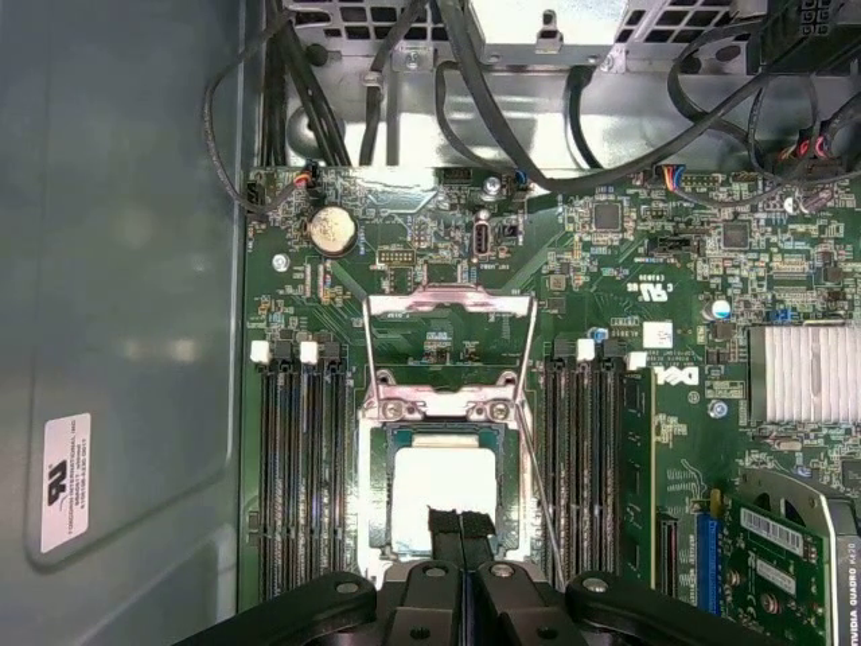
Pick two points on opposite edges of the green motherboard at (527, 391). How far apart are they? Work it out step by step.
Physical span ≈ 23.1 cm
Edges: (244, 387), (773, 395)
Span in pixels = sqrt((773 - 244)^2 + (395 - 387)^2) = 529 px
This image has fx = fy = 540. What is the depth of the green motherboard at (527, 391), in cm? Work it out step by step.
Depth = focal length * physical span / span in pixels = 540 * 23.1 / 529 = 23.6 cm
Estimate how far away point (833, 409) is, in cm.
22.9
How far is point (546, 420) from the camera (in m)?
0.235
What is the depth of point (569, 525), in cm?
23.4
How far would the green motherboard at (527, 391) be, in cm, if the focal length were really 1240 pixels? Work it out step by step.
Depth = focal length * physical span / span in pixels = 1240 * 23.1 / 529 = 54.1 cm
